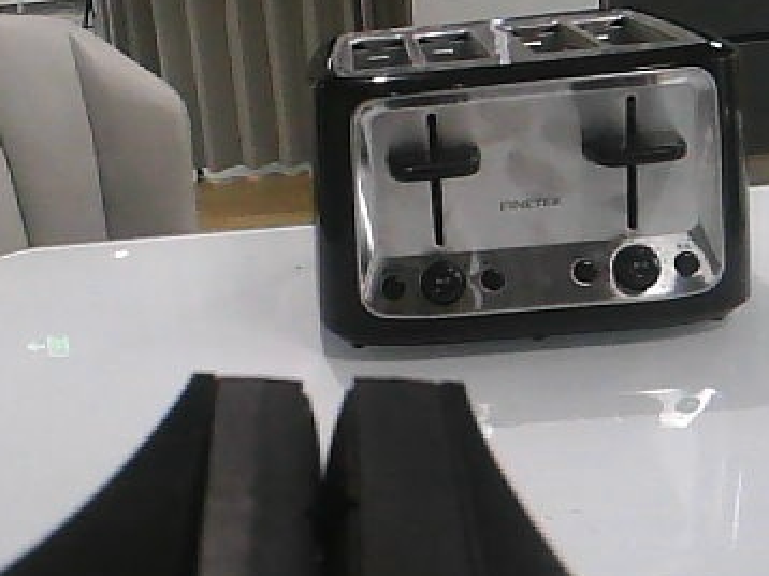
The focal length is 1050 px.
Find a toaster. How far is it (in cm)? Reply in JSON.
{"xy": [531, 177], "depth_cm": 61.8}
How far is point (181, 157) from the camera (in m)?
1.672
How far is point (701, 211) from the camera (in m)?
0.616
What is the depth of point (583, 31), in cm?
73.7
